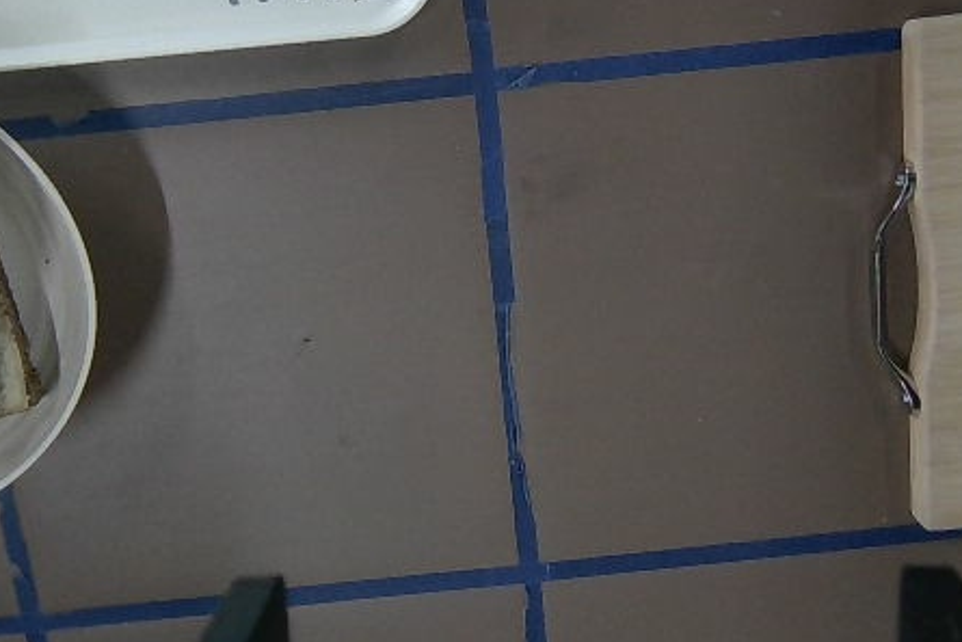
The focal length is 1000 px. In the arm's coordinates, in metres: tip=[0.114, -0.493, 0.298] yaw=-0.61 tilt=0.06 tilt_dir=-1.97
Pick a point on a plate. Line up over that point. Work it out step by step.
Plate: at (59, 342)
Going straight down, the gripper lands at: (533, 264)
Error right in the picture ≈ -0.215 m
Error up in the picture ≈ -0.031 m
Picture right, in the arm's axes = (cos(yaw), sin(yaw)) = (cos(-0.61), sin(-0.61)) = (0.820, -0.573)
Picture up, in the arm's axes = (-sin(yaw), cos(yaw)) = (0.573, 0.820)
Move = error right × picture right + error up × picture up = -0.215 × (0.820, -0.573) + (-0.031) × (0.573, 0.820) = (-0.194, 0.098) m
New position = tip + move = (0.114, -0.493) + (-0.194, 0.098) = (-0.080, -0.395) m
Distance to move = √((-0.194)² + 0.098²) = 0.217 m
Lined up already (within 0.02 m)? 0.217 ≥ 0.02, so no
